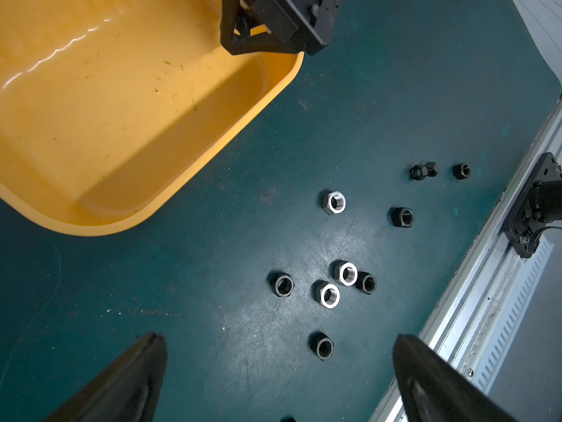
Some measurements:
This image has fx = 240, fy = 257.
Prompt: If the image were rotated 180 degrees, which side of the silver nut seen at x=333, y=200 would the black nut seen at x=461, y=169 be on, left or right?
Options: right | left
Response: left

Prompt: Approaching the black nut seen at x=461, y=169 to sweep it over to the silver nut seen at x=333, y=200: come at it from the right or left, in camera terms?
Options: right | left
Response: right

